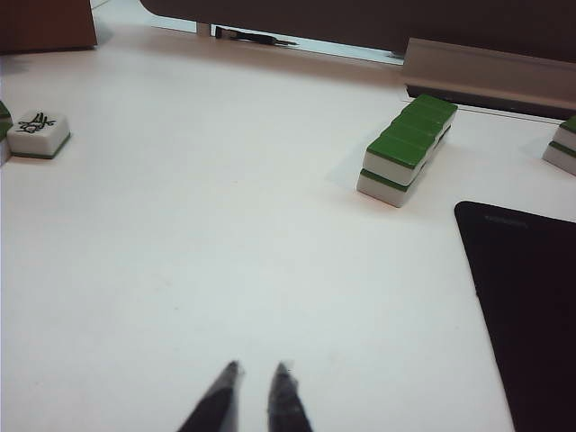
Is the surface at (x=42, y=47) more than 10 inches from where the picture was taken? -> yes
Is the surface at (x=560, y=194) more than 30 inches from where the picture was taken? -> no
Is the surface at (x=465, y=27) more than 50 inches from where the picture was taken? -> no
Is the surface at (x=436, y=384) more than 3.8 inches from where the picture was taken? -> yes
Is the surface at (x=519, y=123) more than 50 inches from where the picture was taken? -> no
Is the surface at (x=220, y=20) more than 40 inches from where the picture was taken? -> no
